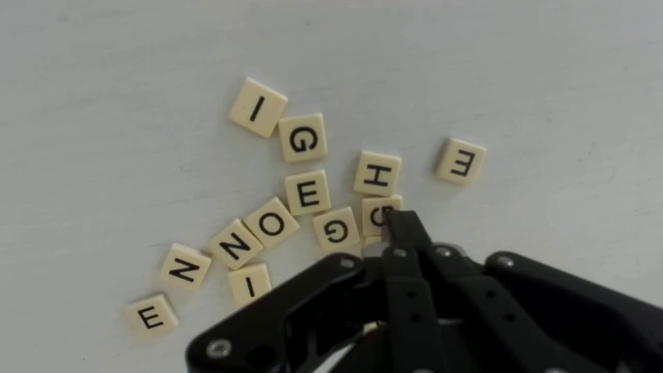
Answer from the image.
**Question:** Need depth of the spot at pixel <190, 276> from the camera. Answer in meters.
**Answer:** 0.175 m

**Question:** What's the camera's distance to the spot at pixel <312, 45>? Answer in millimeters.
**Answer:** 152 mm

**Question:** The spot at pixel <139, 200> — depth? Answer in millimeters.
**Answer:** 164 mm

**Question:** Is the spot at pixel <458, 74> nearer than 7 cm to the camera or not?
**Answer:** nope

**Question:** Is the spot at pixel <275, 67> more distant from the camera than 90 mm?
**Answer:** yep

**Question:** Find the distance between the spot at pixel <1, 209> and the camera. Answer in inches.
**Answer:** 6.3 in

